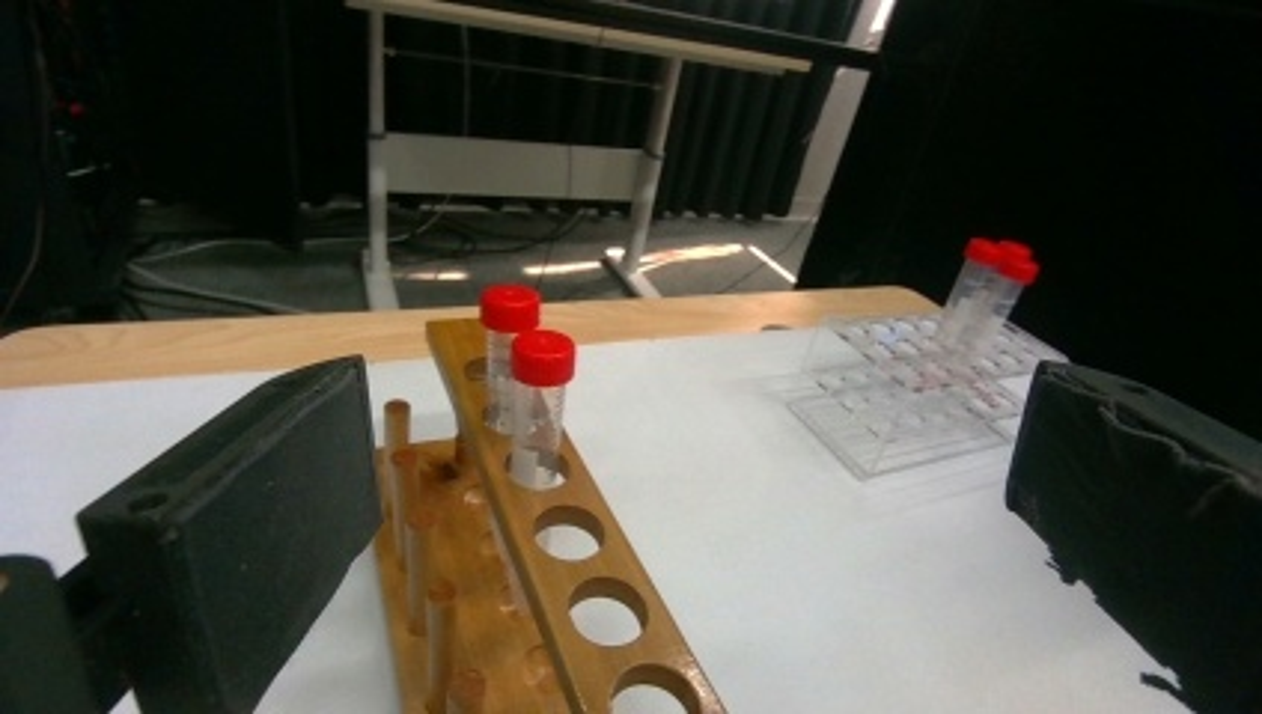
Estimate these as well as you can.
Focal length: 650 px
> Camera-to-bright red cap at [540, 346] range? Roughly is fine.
roughly 0.20 m
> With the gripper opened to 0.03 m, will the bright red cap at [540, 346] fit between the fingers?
yes
